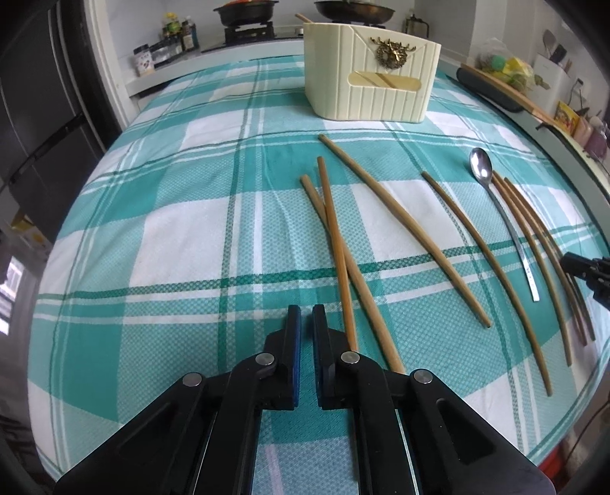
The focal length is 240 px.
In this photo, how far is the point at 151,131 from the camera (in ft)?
0.901

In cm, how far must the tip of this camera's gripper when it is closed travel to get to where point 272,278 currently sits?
2.8

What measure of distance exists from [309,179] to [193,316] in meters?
0.133

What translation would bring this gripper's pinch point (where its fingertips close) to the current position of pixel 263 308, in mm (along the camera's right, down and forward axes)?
(-22, -3, -2)

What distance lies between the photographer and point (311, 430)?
9.1cm

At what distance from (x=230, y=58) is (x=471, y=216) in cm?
69.1

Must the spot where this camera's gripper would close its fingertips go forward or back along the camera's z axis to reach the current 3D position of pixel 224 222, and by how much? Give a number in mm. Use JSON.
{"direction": "forward", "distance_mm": 34}

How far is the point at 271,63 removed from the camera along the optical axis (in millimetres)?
460

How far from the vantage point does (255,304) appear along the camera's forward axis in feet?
0.426

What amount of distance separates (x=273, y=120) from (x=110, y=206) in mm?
212

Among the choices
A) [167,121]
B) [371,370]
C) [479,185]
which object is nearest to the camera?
[371,370]

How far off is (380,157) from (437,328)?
161 millimetres

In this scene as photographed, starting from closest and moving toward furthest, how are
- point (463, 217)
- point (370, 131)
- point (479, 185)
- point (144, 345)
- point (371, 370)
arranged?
point (371, 370) < point (144, 345) < point (463, 217) < point (479, 185) < point (370, 131)

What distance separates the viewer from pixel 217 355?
0.373 feet

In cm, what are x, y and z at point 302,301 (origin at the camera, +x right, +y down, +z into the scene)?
(-0.1, 2.8, 13.0)

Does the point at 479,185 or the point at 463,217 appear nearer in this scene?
the point at 463,217

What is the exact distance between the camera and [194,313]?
127mm

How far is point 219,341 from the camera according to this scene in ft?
0.387

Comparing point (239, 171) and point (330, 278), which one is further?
point (239, 171)

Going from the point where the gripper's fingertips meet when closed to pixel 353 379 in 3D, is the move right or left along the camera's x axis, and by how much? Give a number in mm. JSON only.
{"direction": "right", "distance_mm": 17}

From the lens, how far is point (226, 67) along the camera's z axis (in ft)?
1.514

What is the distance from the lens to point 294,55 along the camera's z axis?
49.3cm

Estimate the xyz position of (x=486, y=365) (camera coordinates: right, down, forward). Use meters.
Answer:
(0.112, 0.070, 0.099)

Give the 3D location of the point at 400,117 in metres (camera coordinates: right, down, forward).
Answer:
(0.125, -0.174, 0.248)

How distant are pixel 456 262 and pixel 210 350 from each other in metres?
0.167

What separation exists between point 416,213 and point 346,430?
6.04 inches

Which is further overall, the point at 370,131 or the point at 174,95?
the point at 174,95
